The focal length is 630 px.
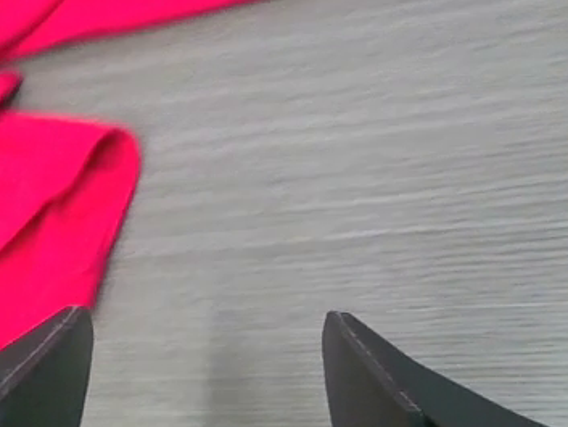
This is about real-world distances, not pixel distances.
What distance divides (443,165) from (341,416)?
0.478 feet

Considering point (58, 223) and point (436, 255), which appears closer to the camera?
point (436, 255)

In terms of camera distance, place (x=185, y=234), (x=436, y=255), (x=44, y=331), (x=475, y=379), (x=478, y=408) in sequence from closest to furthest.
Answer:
(x=478, y=408), (x=44, y=331), (x=475, y=379), (x=436, y=255), (x=185, y=234)

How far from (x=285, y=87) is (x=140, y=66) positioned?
74 mm

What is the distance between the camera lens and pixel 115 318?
0.25m

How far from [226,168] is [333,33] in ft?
0.26

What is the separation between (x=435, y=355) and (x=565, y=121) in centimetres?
10.5

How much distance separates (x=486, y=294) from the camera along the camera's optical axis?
233mm

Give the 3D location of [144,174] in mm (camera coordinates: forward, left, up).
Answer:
(278, 63, 17)

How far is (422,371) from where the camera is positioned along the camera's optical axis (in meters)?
0.11

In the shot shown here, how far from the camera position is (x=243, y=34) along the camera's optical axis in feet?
0.98

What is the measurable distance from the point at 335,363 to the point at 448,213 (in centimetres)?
12.1

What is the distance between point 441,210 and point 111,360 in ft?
0.47

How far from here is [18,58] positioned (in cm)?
31.9

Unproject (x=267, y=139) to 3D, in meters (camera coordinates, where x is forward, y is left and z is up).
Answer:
(0.275, 0.008, 0.031)

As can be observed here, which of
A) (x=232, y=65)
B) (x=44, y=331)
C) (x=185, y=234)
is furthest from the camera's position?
(x=232, y=65)

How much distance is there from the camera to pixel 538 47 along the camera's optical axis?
27.1cm

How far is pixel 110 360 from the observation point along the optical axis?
9.68 inches

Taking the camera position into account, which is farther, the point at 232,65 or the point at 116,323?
the point at 232,65

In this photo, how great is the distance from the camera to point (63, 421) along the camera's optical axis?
0.12m

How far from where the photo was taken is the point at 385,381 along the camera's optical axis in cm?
10.2

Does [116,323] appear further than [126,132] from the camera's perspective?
No

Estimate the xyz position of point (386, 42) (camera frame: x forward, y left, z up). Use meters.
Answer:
(0.284, -0.044, 0.073)
